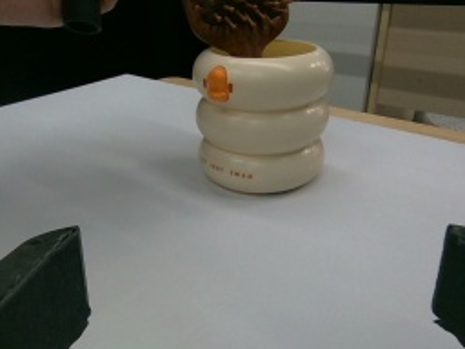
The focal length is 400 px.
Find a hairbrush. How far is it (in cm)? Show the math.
Pixel: (237, 24)
Edge pixels: (193, 29), (282, 29)
Size in the image = 282 − 193 = 89 px
Physical size ≈ 6.5 cm
Distance from the camera = focal length × physical size ÷ size in the image = 400 × 6.5 ÷ 89 = 29.2 cm
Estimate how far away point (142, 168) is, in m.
0.354
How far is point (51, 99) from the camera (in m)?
0.556
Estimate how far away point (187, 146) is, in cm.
39.4
